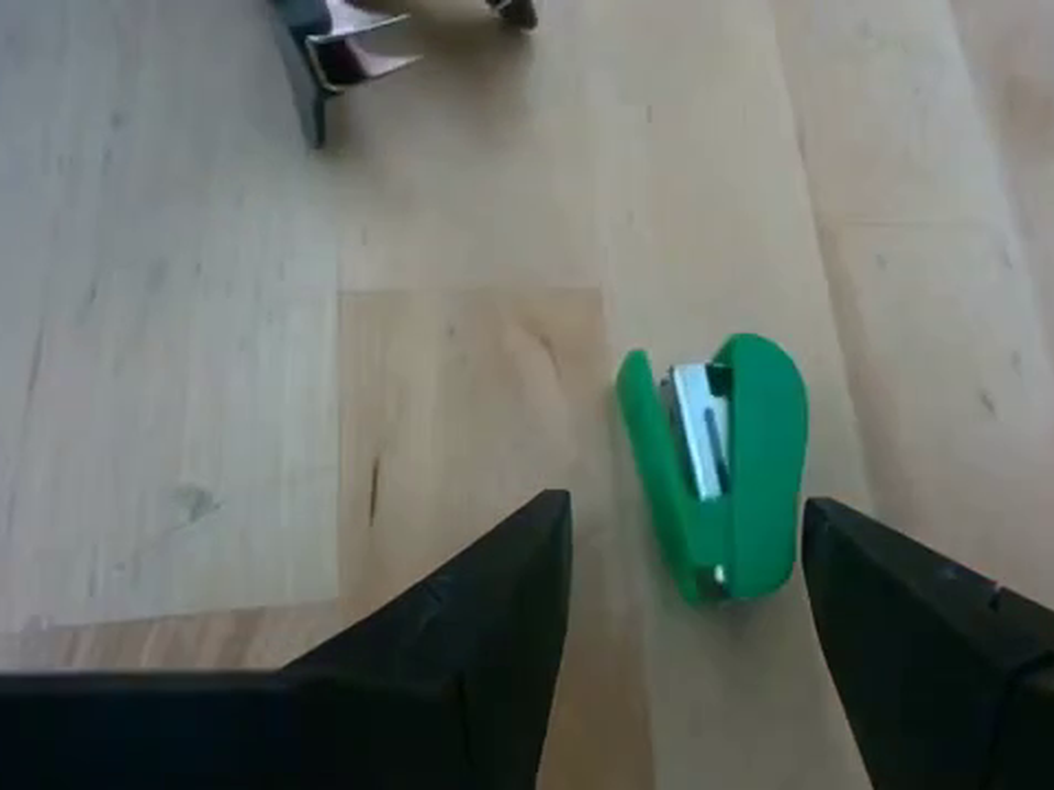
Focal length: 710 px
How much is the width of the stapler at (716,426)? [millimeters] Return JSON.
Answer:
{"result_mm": 25}
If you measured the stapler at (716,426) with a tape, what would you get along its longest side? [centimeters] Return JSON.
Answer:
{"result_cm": 3.6}
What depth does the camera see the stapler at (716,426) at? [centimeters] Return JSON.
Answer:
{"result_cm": 10.8}
